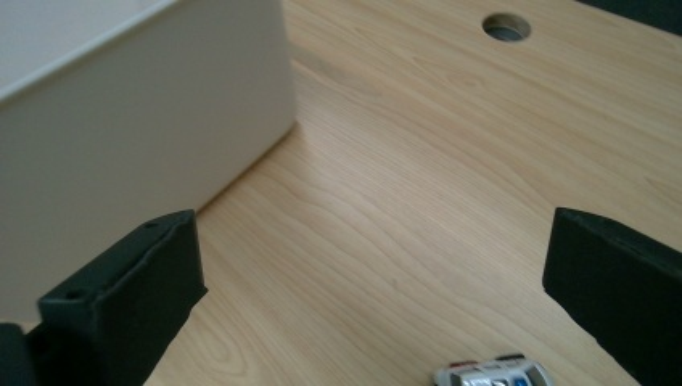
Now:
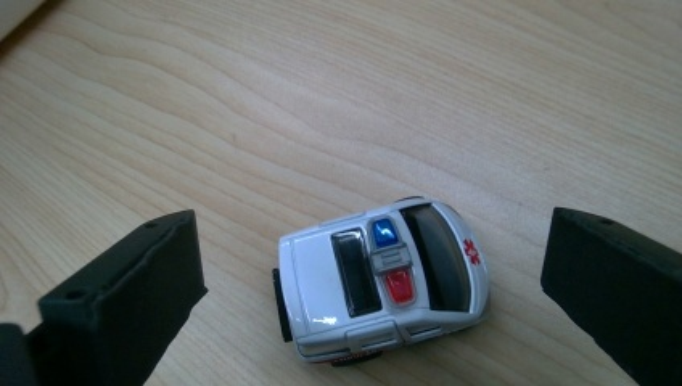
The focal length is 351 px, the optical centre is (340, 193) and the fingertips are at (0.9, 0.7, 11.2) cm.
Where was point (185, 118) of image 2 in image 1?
[361, 261]
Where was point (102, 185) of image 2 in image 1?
[305, 298]
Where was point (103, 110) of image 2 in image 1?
[303, 242]
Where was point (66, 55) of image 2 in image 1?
[275, 194]
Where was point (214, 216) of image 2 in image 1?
[383, 335]
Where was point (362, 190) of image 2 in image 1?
[478, 336]
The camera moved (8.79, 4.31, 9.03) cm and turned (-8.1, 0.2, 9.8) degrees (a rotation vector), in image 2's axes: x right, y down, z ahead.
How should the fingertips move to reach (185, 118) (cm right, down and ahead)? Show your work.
In image 1: (361, 261)
Lens distortion: small
With the camera's turn undone = (361, 261) rotated by (8.1, -0.2, -9.8) degrees = (366, 206)
Shift in x = 366 − 185 = 181 px
Pixels from centre = 366 − 340 = 26 px
Depth = (focal length × move right − pixels from centre × move ahead) / shift = (351 × 8.79 − 26 × 9.03) / 181 = (3085.29 − 234.78) / 181 = 2850.51 / 181 = 15.7 cm
Right of the camera = (x − centre x) × depth / focal length = (185 − 340) × 15.7 / 351 = -6.9 cm
Down from the camera = (y − centre y) × depth / focal length = (118 − 193) × 15.7 / 351 = -3.4 cm
Offset = (right, down, depth) − fingertips = (-6.9, -3.4, 15.7) − (0.9, 0.7, 11.2) = (-7.8, -4.1, 4.5) cm
If I closed now, would that point be between the fingertips? no
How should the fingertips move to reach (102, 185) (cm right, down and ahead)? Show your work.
In image 1: (305, 298)
Lens distortion: small
With the camera's turn undone = (305, 298) rotated by (8.1, -0.2, -9.8) degrees = (319, 250)
Shift in x = 319 − 102 = 217 px
Pixels from centre = 319 − 340 = -21 px
Depth = (focal length × move right − pixels from centre × move ahead) / shift = (351 × 8.79 − (-21) × 9.03) / 217 = (3085.29 − (-189.63)) / 217 = 3274.92 / 217 = 15.1 cm
Right of the camera ≈ -10.4 cm
Down from the camera ≈ -0.3 cm
Offset = (right, down, depth) − fingertips = (-10.4, -0.3, 15.1) − (0.9, 0.7, 11.2) = (-11.3, -1.0, 3.9) cm
If I closed now, would that point be between the fingertips? no
